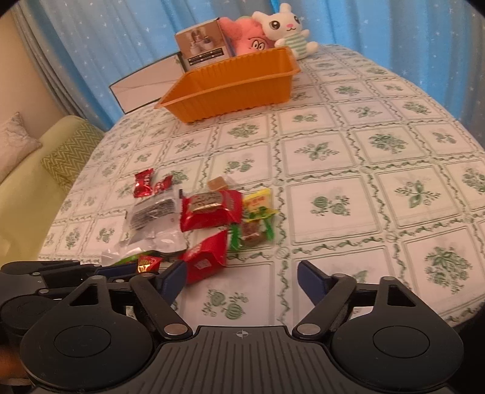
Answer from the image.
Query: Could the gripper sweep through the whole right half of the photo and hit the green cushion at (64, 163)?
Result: no
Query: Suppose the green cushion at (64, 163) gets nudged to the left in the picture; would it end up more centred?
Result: no
